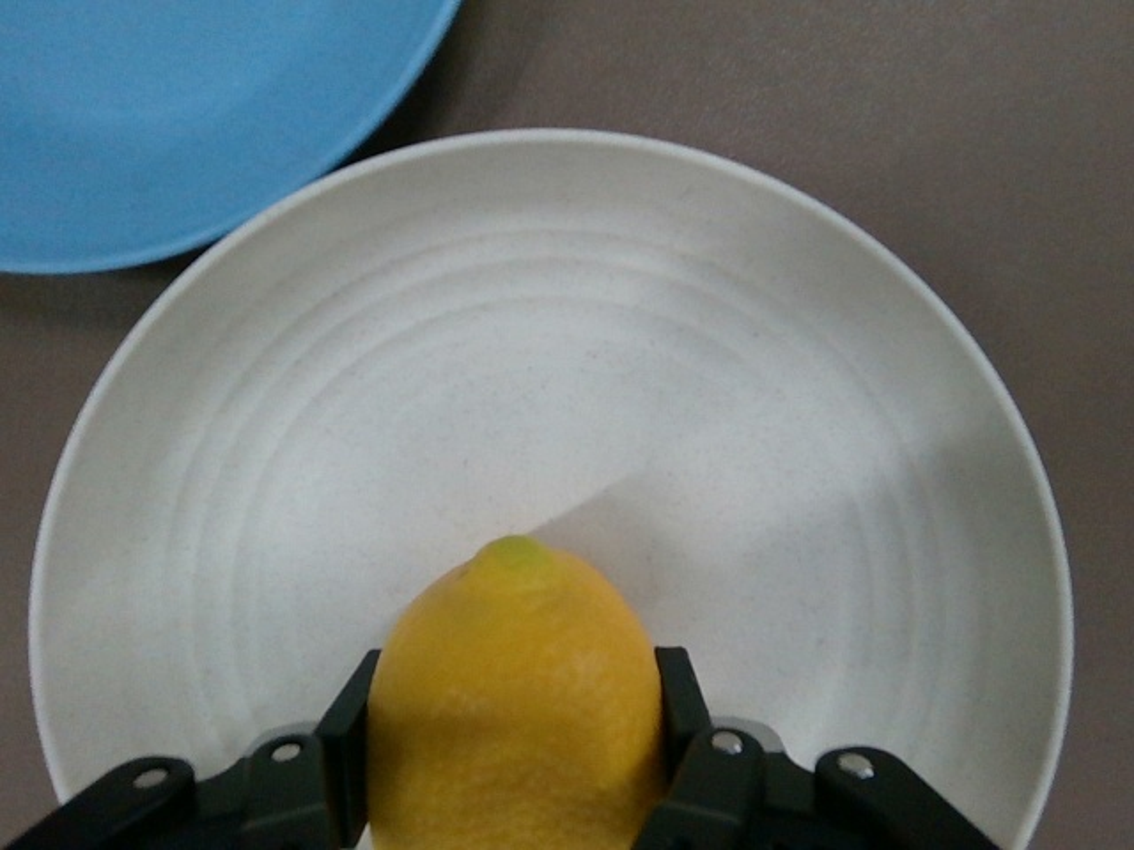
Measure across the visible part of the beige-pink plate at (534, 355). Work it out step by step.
Actual size ≈ 19.4 cm
Edges: (65, 452), (1052, 503)
Apparent size = sqrt((1052 - 65)^2 + (503 - 452)^2) = 988 px
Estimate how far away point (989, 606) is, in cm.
15.3
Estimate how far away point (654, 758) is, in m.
0.12
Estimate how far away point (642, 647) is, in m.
0.13
